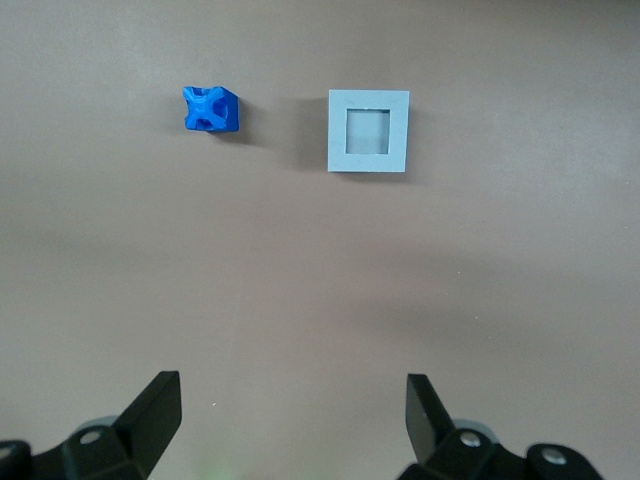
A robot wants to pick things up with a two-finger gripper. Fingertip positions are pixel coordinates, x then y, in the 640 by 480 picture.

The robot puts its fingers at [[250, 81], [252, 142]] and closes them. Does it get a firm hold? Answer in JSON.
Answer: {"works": false, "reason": "misses"}

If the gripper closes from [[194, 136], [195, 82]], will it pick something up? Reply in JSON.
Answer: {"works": true}

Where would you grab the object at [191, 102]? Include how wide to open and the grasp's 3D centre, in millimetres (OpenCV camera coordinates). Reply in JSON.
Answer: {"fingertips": [[181, 111], [239, 111]], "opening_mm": 67, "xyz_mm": [-132, -150, 445]}

